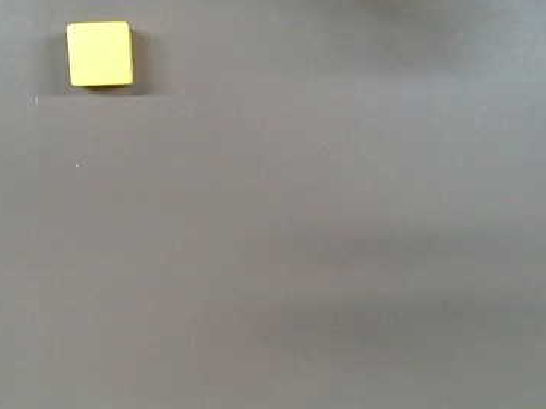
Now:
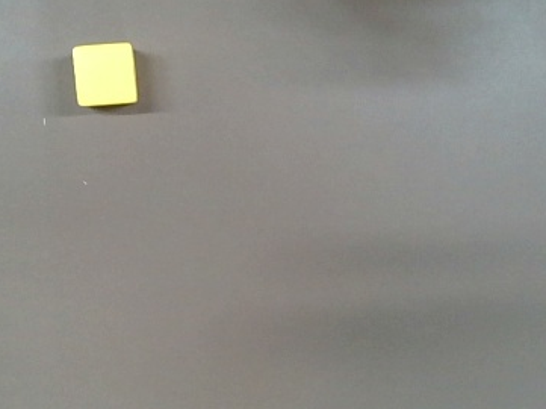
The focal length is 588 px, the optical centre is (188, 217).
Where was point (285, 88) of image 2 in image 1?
[285, 74]
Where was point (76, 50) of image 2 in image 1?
[70, 28]
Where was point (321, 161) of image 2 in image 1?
[320, 150]
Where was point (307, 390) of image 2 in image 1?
[298, 383]
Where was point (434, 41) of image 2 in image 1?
[441, 30]
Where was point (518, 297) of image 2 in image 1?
[515, 295]
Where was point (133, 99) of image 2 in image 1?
[129, 80]
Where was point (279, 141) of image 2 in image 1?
[277, 129]
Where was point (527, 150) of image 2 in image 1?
[531, 146]
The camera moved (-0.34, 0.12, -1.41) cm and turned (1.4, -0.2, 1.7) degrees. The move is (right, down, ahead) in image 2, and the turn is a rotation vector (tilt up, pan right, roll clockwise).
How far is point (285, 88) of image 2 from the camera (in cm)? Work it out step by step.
Same point in image 1: (285, 74)
Lens distortion: small
With the camera's turn undone = (285, 74) rotated by (-1.4, 0.2, -1.7) degrees = (283, 86)
Shift in x = 283 - 285 = -2 px, too small to triangulate
Depth by eye ≈ 54.9 cm
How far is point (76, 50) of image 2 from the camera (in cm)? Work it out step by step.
Same point in image 1: (70, 28)
Lens distortion: small
With the camera's turn undone = (70, 28) rotated by (-1.4, 0.2, -1.7) degrees = (68, 47)
Shift in x = 68 - 76 = -8 px, too small to triangulate
Depth by eye ≈ 48.3 cm
